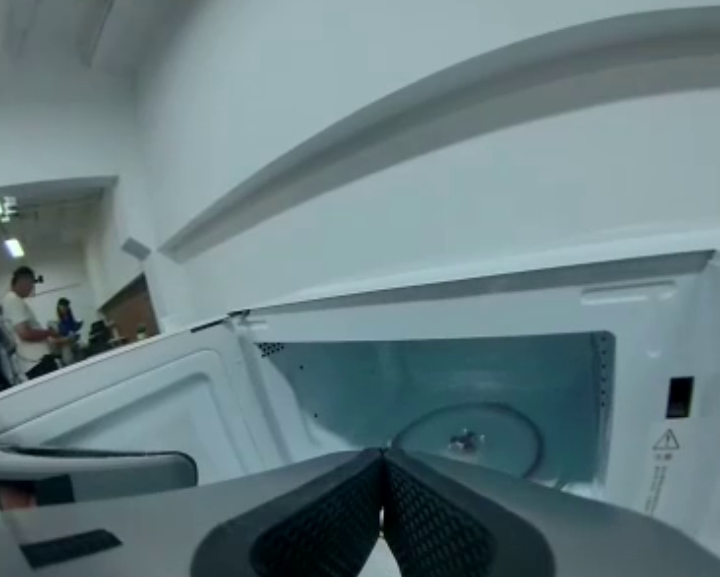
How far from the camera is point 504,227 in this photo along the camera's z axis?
0.83 metres

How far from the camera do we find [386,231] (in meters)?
1.07

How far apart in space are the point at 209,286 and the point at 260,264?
65.5 cm

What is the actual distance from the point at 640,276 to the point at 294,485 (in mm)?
153

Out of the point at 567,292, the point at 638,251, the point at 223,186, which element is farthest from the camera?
the point at 223,186

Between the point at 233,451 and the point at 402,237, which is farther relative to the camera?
the point at 402,237

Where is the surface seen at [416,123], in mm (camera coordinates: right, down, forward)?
(180, -556, 914)

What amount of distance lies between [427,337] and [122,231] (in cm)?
275.0

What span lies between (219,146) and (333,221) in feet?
2.49

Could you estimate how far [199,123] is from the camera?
4.710 ft

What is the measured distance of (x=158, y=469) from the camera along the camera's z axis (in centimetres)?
10.5

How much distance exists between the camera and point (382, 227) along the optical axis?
3.532 ft

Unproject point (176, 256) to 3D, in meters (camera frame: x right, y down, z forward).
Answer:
(-1.451, -0.252, 2.169)

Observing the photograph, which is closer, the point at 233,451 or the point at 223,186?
the point at 233,451

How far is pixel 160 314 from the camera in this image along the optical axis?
2218 mm

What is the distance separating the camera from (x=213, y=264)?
73.16 inches

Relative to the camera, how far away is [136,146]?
203.6 centimetres

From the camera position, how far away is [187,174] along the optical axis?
5.249ft

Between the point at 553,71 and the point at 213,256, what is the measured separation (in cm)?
195.2

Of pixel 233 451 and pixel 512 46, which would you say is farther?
pixel 512 46

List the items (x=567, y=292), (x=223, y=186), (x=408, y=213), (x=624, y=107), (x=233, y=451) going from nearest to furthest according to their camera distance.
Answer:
(x=567, y=292) → (x=233, y=451) → (x=624, y=107) → (x=408, y=213) → (x=223, y=186)

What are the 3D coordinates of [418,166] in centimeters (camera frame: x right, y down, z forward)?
(19.0, -41.1, 94.6)

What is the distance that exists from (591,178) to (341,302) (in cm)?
84.5
